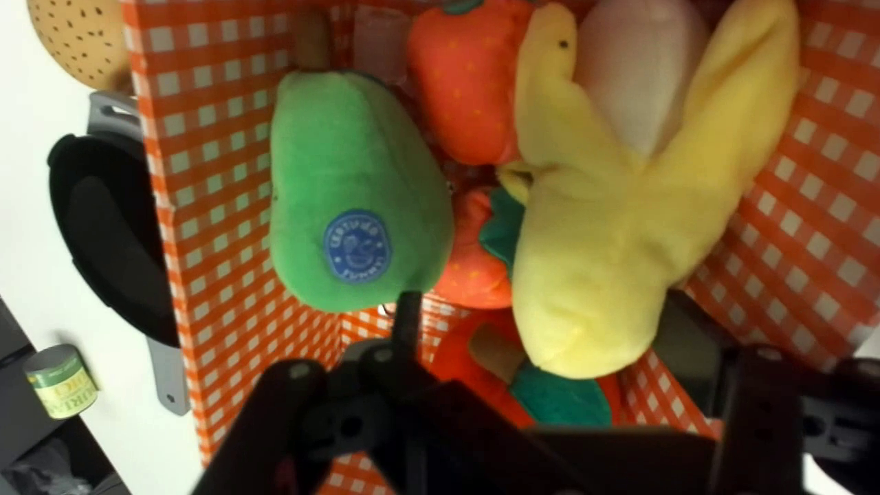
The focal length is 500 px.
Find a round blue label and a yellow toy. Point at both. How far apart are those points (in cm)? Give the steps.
Round blue label: at (355, 234), depth ≈ 15.7 cm
Yellow toy: at (628, 210), depth ≈ 14.5 cm
Gap across the image ≈ 8.1 cm
Depth gap = 15.7 − 14.5 = 1.2 cm
Straight-line distance = √(gap across the image² + depth gap²) = √(8.1² + 1.2²) = 8.2 cm
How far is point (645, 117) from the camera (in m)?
0.141
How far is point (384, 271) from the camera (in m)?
0.162
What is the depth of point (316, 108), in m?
0.157
